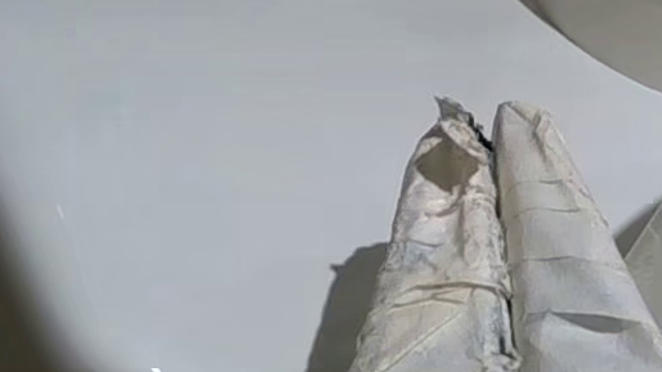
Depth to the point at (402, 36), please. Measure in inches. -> The depth is 8.3 in.
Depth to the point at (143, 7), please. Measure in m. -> Roughly 0.185 m from the viewpoint.
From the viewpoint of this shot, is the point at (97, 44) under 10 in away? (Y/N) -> Y.
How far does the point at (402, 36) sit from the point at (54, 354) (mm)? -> That's roughly 126 mm.
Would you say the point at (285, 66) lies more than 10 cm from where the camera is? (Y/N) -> Y.
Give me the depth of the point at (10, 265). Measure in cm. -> The camera is 12.3 cm from the point at (10, 265).
